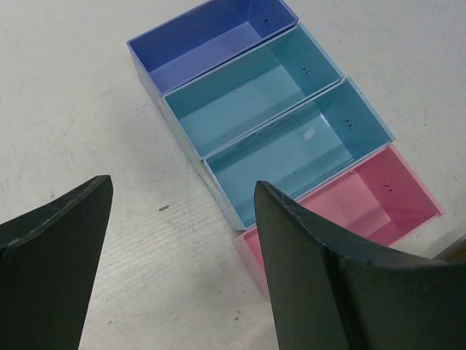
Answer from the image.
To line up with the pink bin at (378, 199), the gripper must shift right.
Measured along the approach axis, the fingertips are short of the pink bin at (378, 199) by 0.107 m.
